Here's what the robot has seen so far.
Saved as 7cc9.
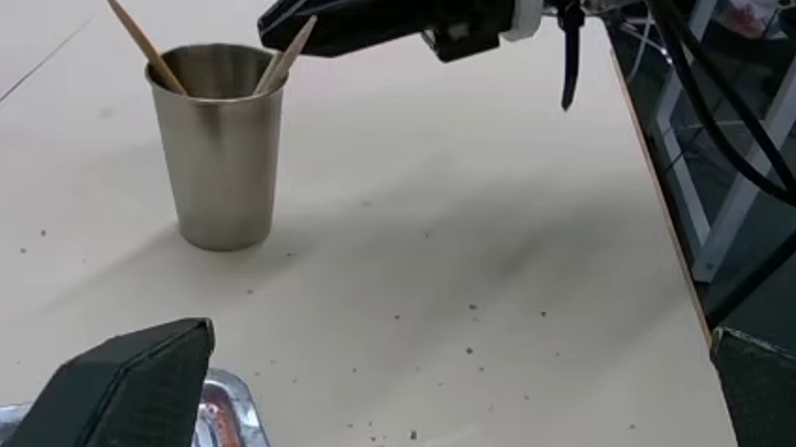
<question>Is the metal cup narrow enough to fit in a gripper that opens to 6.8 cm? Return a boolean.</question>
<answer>True</answer>
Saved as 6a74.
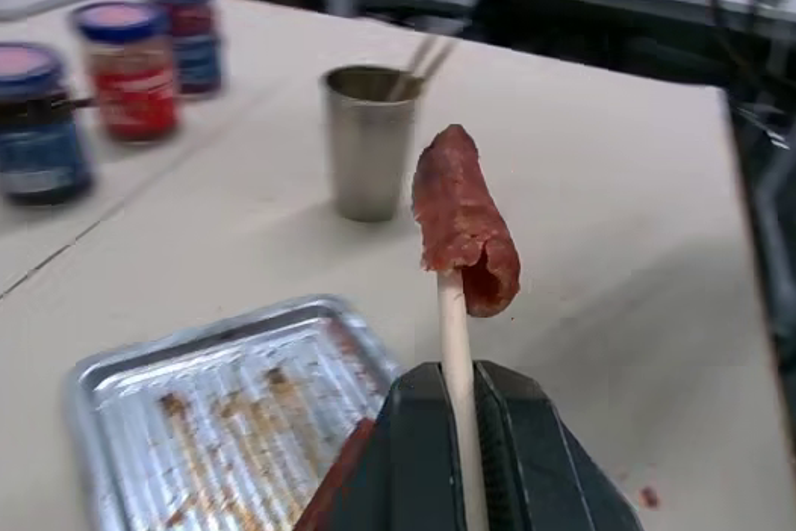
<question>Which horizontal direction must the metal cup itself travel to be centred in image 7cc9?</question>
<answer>Right</answer>
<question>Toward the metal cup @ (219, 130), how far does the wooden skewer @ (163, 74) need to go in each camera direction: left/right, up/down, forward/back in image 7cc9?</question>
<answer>Right by 2.8 cm; down by 2.8 cm; back by 1.0 cm</answer>
